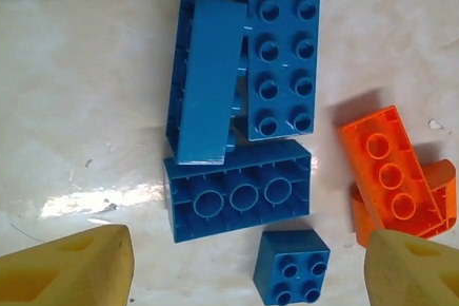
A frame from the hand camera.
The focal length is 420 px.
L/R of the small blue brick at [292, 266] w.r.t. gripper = right
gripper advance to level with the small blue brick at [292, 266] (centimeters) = 8
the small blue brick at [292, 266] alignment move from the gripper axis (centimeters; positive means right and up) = (2, -9)
